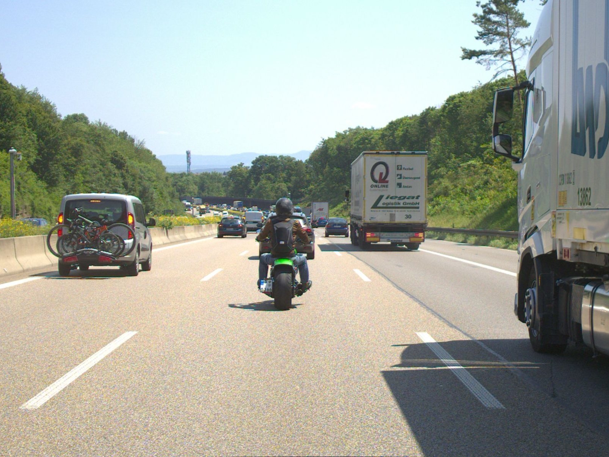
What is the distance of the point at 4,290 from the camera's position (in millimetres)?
23455

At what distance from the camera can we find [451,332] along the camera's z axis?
16.0 meters

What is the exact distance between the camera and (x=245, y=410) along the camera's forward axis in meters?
9.69

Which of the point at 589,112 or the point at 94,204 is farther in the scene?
the point at 94,204

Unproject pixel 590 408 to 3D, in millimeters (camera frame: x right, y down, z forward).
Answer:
(2170, 1353, 9868)

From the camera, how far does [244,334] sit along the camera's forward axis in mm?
15546

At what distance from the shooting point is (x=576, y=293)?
40.2 ft

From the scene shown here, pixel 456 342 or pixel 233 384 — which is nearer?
pixel 233 384

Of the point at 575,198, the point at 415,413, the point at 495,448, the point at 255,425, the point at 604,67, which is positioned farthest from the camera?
the point at 575,198

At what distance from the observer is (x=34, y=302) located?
805 inches

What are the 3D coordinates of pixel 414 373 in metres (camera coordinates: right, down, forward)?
(0.99, 1.30, 11.76)

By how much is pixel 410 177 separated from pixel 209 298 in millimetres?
30501

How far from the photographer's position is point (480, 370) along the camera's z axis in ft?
40.0

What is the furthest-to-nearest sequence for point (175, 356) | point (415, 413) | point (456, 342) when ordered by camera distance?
point (456, 342), point (175, 356), point (415, 413)

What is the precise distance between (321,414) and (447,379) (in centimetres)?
225

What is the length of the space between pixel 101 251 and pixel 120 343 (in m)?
12.9

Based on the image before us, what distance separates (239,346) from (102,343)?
63.2 inches

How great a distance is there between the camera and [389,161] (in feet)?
169

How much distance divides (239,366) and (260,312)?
21.4 ft

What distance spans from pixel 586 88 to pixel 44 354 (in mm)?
5990

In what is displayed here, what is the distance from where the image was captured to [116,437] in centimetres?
863

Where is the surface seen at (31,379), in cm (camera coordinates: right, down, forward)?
(-238, 131, 1137)

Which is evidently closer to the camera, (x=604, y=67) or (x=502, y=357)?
(x=604, y=67)
